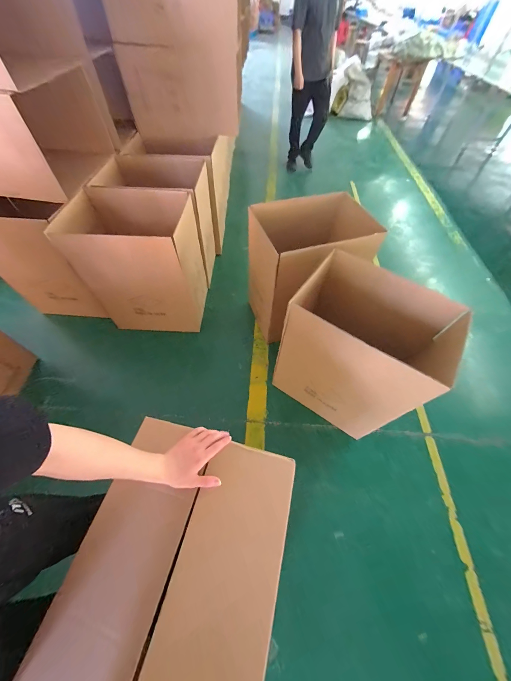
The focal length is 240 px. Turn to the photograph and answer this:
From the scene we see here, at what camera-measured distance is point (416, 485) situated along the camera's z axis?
4.085 ft

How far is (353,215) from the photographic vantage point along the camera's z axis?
1270 millimetres

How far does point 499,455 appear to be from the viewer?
1279 mm

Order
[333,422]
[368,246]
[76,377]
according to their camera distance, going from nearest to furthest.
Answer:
[368,246]
[333,422]
[76,377]

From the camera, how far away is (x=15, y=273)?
1395mm

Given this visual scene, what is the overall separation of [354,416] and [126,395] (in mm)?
1348

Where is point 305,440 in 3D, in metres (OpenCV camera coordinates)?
(0.283, 0.565, 1.376)

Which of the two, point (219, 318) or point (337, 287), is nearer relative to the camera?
point (337, 287)

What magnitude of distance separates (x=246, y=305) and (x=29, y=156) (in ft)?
4.156

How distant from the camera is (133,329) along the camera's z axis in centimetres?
169.9

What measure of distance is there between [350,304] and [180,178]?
1.455 meters

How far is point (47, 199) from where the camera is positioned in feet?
4.001

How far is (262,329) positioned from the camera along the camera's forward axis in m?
1.658

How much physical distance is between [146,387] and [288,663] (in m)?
1.644

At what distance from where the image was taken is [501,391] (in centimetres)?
160.7

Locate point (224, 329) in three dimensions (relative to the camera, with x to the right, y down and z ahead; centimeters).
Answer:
(-22.3, -8.2, 173.5)

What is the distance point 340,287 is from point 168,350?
119.6cm

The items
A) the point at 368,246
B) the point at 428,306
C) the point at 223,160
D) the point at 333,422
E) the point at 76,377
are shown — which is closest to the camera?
the point at 428,306

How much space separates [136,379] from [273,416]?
3.035ft

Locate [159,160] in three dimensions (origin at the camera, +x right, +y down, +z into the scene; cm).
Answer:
(-62.8, -118.5, 160.0)

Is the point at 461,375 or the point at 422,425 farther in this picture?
the point at 461,375

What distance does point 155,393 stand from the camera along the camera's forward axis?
5.126ft
